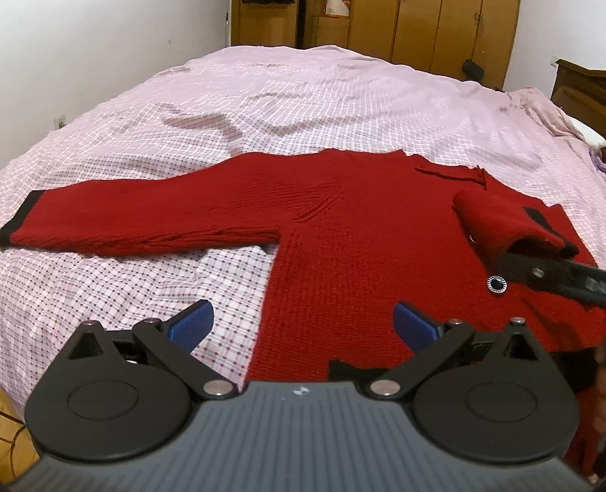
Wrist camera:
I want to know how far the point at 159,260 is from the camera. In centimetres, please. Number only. 23.5
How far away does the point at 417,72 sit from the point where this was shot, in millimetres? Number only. 1079
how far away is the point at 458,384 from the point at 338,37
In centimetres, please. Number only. 295.9
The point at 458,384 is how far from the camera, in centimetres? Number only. 5.6
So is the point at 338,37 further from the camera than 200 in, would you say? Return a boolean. False
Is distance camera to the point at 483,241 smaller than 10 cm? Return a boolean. False
